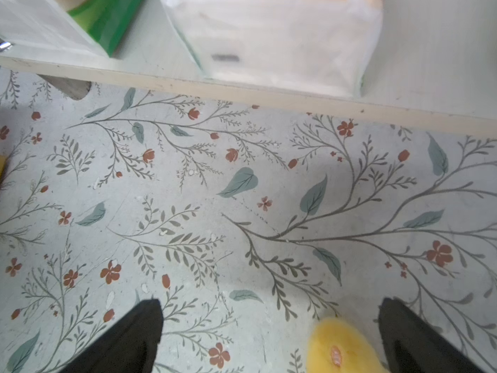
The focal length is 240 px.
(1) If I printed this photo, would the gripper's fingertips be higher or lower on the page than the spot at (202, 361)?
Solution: Higher
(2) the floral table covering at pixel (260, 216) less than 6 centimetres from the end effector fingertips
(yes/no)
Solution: No
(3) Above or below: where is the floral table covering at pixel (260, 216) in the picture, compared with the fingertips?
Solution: Above
